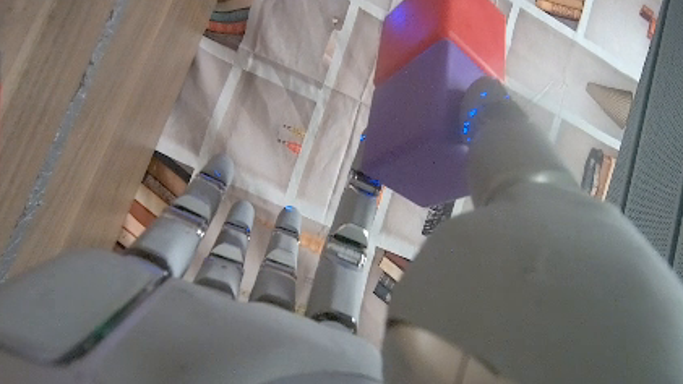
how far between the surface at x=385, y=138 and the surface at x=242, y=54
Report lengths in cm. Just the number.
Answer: 51.1
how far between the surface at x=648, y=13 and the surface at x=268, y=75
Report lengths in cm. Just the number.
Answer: 77.6
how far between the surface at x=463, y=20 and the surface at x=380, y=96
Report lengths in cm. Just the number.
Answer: 4.0
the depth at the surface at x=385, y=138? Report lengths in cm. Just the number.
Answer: 14.4
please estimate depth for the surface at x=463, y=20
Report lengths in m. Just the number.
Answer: 0.146
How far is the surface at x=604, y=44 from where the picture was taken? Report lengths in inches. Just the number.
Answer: 30.0
